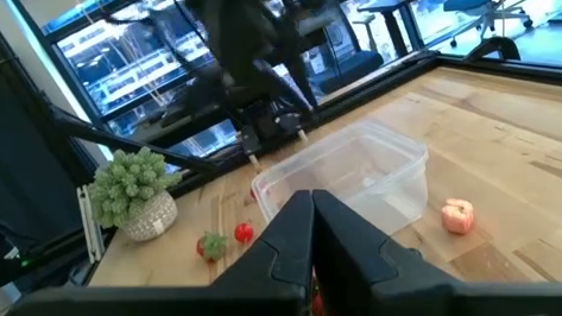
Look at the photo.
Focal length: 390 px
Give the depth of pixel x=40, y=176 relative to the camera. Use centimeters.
About 218.0 centimeters

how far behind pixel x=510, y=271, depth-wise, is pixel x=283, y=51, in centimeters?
About 7.0 centimeters

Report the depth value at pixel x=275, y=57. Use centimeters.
About 36.6 centimeters

